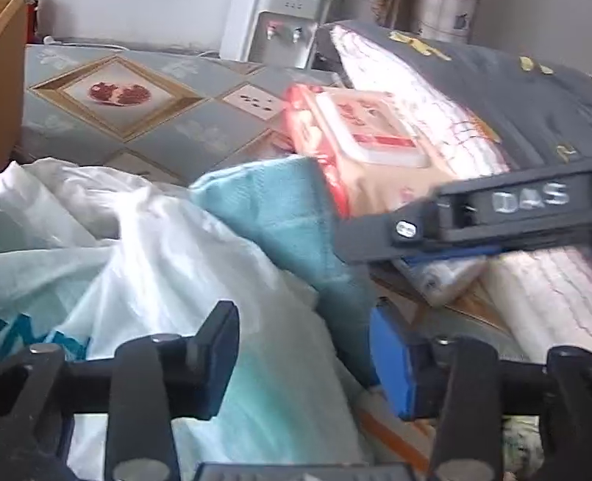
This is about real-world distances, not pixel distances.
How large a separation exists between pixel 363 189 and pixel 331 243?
0.631ft

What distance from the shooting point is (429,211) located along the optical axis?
0.20 metres

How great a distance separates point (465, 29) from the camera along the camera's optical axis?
1.82 m

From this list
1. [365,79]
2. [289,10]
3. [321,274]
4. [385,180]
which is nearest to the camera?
[321,274]

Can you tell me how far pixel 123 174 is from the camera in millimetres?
249

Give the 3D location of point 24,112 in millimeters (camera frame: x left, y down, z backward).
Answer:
(248, -112, -450)

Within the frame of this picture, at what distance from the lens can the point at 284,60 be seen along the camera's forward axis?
1751 mm

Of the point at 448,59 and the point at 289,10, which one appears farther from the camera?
the point at 289,10

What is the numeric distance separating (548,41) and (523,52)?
0.14m

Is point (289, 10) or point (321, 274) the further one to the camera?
point (289, 10)

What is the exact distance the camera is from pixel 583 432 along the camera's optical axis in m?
0.07

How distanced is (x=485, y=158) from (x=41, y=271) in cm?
36.7

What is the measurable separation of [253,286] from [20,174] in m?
0.11

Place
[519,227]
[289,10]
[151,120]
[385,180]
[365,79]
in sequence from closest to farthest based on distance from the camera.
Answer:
[519,227] < [385,180] < [151,120] < [365,79] < [289,10]

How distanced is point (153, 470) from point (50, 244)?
0.519 feet

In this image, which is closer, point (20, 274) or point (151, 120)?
point (20, 274)

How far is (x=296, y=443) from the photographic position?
6.54 inches

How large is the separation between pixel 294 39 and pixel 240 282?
1.64 metres

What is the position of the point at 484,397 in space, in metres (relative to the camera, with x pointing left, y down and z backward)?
(-0.030, 0.026, -0.082)

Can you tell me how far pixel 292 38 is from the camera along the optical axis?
5.580 feet

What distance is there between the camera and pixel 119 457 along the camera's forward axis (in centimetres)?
6.7

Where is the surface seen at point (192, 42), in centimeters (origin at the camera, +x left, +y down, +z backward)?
(37.4, -70.1, -186.1)

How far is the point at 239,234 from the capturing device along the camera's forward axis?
0.24 meters
